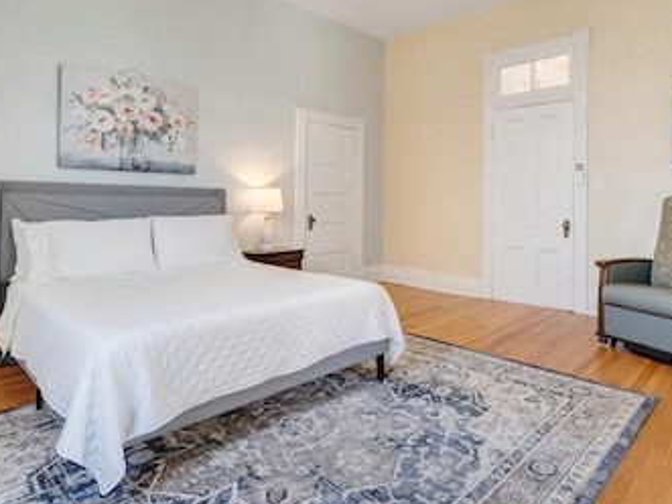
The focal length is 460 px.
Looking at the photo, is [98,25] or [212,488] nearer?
[212,488]

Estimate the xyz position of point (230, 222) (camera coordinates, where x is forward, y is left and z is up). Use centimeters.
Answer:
(389, 81, 27)

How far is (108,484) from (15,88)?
2.85 metres

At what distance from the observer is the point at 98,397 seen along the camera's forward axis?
1872 mm

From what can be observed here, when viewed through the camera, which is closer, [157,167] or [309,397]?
[309,397]

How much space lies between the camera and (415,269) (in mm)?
5748

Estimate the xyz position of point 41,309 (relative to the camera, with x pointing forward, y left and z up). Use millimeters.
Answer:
(2442, 1359, -244)

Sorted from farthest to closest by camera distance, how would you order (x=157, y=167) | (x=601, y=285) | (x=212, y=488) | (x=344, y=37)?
(x=344, y=37) → (x=157, y=167) → (x=601, y=285) → (x=212, y=488)

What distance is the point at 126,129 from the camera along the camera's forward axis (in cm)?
385

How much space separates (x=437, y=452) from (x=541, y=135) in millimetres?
3463

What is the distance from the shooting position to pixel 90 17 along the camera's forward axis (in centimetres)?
362

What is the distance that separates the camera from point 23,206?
3421 millimetres

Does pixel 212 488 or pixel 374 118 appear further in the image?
pixel 374 118

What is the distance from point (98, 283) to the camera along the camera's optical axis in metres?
2.93

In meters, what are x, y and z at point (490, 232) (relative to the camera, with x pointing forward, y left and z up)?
(4.87, -1.72, 0.23)

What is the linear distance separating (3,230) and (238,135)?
199 cm

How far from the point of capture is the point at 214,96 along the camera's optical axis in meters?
4.34

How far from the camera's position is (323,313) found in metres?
2.50

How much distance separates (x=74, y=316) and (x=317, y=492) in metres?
1.27

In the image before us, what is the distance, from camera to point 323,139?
5.31m

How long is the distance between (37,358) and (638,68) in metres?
4.69

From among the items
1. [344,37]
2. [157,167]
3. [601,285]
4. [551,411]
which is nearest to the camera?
[551,411]

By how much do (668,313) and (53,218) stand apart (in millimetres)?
4225
